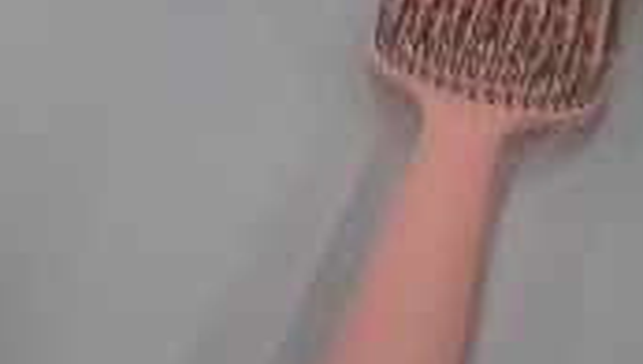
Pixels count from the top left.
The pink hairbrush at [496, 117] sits 22 cm from the camera.
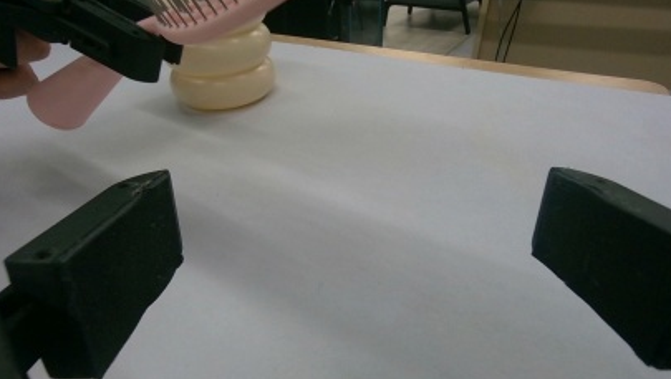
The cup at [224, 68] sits 31 cm from the camera.
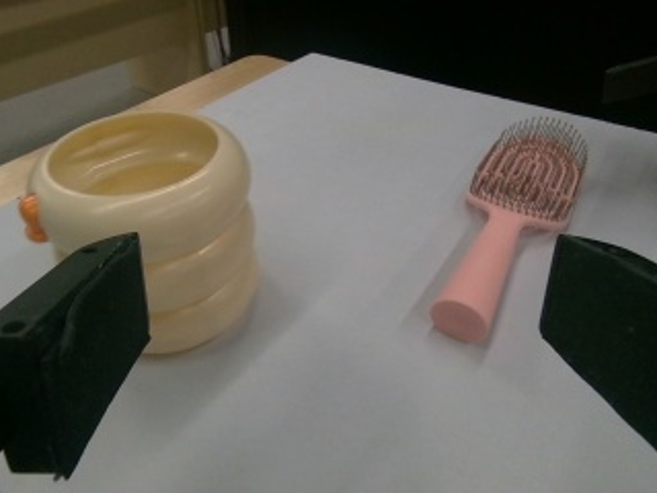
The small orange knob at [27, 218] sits 18 cm from the camera.
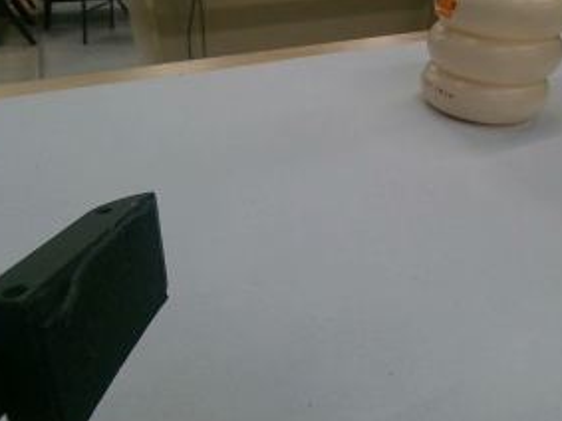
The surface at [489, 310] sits 17 cm from the camera.
